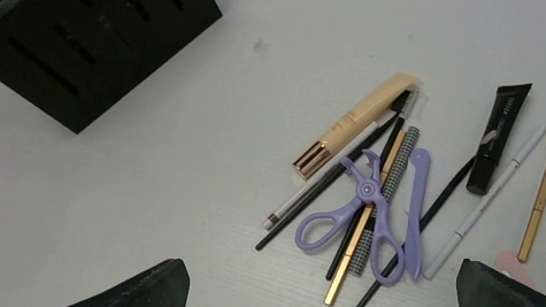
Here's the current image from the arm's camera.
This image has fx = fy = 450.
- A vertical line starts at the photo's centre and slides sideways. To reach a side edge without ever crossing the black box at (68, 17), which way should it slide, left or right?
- right
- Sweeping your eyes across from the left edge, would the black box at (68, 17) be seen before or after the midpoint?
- before
